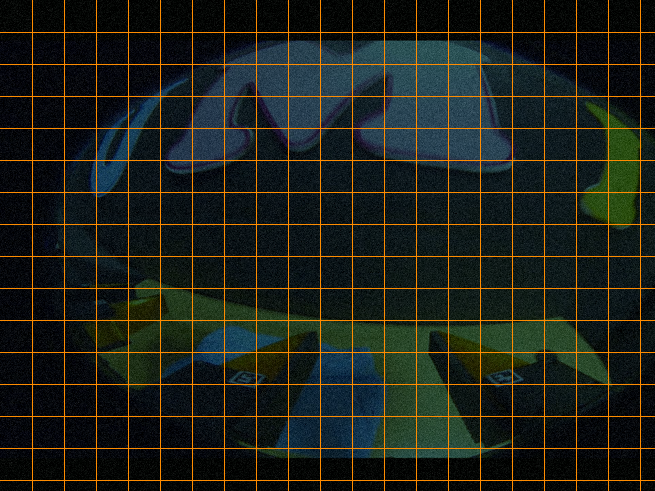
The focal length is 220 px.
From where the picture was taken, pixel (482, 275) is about 22.9 cm away.
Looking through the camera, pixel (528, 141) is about 11.8 cm away.
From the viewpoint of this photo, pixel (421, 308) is 30.1 cm away.
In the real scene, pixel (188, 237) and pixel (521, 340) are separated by 63.6 cm, point to point.
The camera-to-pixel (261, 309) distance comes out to 42.1 cm.
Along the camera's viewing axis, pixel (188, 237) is 30.1 cm out.
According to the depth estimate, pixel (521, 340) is 25.7 cm from the camera.
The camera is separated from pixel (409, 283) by 26.5 cm.
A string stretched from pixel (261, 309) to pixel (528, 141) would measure 51.8 cm.
